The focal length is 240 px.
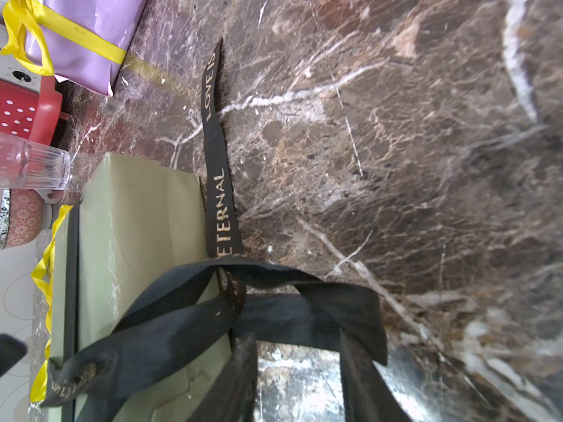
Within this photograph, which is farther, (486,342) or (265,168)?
(265,168)

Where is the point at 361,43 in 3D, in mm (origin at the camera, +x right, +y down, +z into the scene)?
(42, -82, 120)

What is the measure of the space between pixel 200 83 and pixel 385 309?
21.3 cm

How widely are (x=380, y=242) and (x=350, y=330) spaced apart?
41mm

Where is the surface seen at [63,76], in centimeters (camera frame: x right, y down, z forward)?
(-25.8, -14.9, 29.9)

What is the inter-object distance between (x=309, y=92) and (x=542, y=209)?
0.12 m

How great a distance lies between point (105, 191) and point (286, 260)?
114mm

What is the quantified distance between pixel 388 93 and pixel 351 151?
1.19 inches

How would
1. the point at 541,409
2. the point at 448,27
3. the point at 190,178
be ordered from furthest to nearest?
1. the point at 190,178
2. the point at 448,27
3. the point at 541,409

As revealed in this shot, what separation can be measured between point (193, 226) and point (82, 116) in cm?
39.3

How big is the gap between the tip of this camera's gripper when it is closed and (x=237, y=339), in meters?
0.07

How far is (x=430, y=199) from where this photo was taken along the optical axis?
0.10 meters

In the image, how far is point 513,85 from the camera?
8.2 cm

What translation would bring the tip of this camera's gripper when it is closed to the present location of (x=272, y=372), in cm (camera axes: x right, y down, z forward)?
(-1.2, 4.0, 4.8)

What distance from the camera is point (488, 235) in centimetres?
8.4

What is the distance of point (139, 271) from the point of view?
5.37 inches

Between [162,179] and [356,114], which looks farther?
[162,179]

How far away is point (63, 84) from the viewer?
0.51 m

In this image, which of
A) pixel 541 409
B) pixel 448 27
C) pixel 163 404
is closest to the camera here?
pixel 541 409

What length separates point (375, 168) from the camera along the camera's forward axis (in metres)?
0.11

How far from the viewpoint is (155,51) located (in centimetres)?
26.7

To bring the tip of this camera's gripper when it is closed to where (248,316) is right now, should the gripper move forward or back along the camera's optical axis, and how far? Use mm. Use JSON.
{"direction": "forward", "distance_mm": 52}

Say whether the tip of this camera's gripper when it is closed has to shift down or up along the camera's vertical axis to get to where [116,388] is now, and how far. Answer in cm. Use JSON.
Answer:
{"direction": "down", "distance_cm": 1.8}

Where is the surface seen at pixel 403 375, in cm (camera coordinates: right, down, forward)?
(5.3, 6.7, 9.9)

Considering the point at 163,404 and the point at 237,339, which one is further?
the point at 237,339

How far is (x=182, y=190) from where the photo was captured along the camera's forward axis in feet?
0.59

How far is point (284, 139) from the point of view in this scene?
0.486 feet
